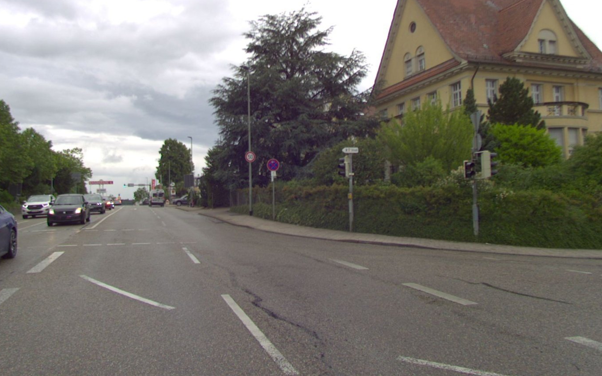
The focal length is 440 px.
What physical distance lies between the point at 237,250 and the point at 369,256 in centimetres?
328

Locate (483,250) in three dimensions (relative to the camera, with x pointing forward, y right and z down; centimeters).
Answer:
(1369, 529, 177)

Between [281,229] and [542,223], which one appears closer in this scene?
[542,223]

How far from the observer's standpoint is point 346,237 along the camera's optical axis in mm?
15293

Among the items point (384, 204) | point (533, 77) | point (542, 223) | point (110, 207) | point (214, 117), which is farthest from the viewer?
point (110, 207)

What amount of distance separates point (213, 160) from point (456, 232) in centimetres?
2939

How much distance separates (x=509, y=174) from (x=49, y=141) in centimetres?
6202

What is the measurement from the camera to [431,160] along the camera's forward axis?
19002 mm

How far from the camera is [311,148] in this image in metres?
31.6

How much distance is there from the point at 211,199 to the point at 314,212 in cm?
2394

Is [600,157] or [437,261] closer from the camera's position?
[437,261]

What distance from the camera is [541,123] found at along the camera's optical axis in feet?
85.0

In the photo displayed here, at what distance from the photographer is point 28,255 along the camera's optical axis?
388 inches

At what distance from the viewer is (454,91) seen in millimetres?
30624

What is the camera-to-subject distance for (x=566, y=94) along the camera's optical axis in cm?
3280

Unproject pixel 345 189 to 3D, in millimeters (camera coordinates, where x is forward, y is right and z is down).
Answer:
(17767, 1723, 33)

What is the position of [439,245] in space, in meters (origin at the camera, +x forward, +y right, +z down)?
(13.97, 4.14, 1.69)

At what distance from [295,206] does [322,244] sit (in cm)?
747

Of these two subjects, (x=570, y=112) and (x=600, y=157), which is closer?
(x=600, y=157)

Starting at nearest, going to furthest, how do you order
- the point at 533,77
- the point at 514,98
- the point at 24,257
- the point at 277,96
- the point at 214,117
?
1. the point at 24,257
2. the point at 514,98
3. the point at 277,96
4. the point at 533,77
5. the point at 214,117

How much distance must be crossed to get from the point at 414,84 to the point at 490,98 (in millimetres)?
7296

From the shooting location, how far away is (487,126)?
24079 millimetres

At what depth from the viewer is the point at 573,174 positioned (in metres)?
21.2
